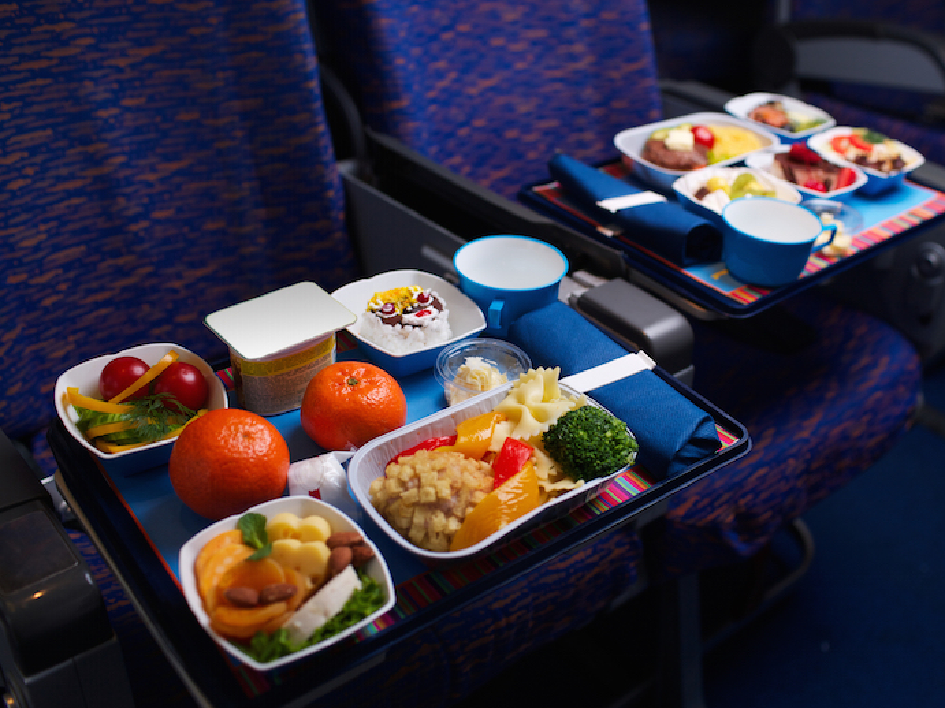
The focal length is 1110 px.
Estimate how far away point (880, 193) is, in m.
0.986
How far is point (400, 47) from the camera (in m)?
1.024
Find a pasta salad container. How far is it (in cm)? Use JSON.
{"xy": [446, 427], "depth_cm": 68.3}
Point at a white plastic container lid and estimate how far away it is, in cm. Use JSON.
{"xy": [279, 321], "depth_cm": 70.2}
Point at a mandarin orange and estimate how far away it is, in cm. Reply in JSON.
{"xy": [229, 462], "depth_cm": 62.2}
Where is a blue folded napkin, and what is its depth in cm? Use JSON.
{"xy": [629, 395], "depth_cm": 71.5}
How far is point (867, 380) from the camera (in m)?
1.029
